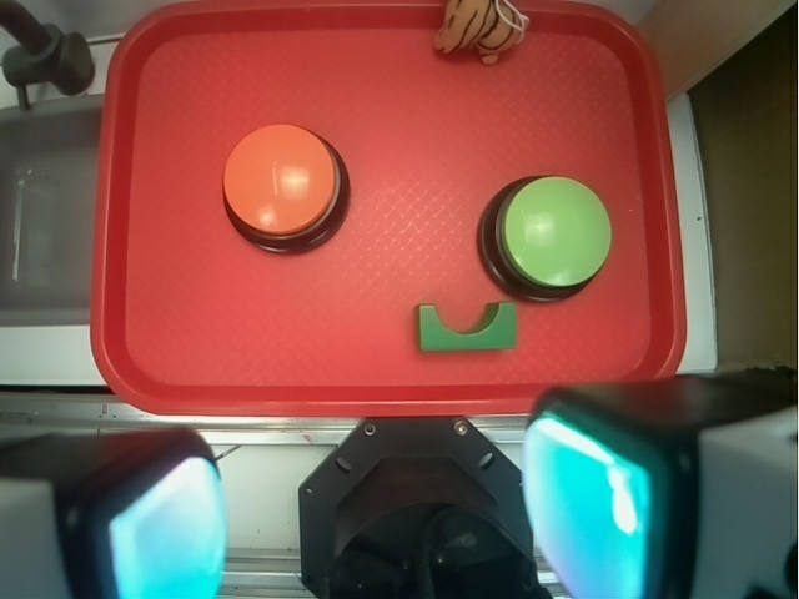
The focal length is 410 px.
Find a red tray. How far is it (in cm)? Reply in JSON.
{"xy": [388, 374], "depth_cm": 28.7}
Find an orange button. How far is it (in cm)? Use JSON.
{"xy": [282, 180], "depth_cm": 25.9}
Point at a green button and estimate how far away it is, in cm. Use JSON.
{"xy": [553, 231], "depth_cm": 25.8}
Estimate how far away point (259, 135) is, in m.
0.261
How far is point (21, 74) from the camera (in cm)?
26.9
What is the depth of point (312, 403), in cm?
27.0
